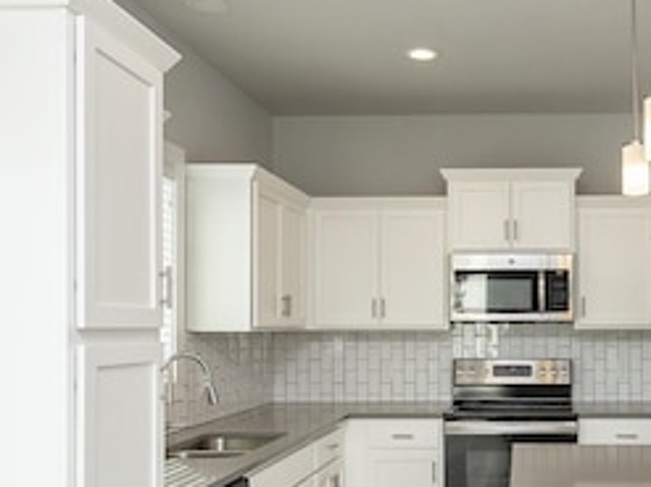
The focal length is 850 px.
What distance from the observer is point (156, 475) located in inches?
92.0

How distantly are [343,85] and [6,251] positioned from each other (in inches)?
121

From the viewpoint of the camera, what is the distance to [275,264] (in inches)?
175

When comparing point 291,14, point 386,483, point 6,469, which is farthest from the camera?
point 386,483

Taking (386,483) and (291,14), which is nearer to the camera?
(291,14)

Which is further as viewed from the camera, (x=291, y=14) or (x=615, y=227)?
(x=615, y=227)

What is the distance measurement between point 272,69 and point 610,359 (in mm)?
2533

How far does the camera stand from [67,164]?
2003 mm

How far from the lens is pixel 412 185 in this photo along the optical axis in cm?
542

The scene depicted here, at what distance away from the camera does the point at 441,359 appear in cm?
521

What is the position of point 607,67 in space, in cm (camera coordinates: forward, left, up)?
(418, -141, 89)

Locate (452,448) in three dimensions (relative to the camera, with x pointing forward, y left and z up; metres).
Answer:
(4.50, -0.68, -1.11)

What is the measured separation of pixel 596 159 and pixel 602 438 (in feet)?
5.85

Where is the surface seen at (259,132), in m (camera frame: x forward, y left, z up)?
(5.38, 0.35, 0.64)

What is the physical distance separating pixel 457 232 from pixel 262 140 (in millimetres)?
1352

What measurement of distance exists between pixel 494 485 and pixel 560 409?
1.95ft

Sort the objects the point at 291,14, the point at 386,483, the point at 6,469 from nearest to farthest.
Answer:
the point at 6,469 → the point at 291,14 → the point at 386,483

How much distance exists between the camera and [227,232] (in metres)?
4.15

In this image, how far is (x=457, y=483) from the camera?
4.48 m

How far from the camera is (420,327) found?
4.97m

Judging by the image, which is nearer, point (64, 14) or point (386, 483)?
point (64, 14)

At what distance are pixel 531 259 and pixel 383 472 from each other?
1443 millimetres

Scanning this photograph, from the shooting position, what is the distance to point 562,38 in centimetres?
382
